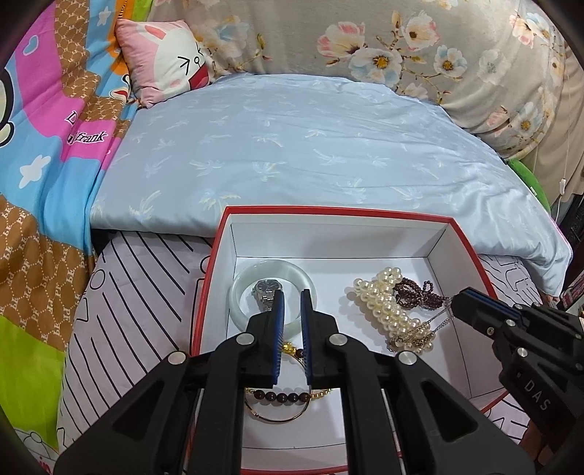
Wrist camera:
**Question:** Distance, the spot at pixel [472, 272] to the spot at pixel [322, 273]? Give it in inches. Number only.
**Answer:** 6.0

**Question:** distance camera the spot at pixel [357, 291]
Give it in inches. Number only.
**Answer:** 7.4

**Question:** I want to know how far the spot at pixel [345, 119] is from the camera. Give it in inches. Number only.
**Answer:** 17.4

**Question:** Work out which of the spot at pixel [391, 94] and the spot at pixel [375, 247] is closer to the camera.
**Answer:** spot at pixel [375, 247]

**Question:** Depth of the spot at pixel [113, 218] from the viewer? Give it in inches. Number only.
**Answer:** 7.8

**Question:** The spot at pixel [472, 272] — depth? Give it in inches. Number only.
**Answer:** 6.3

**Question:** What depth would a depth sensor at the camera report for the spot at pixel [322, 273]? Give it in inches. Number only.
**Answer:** 8.4

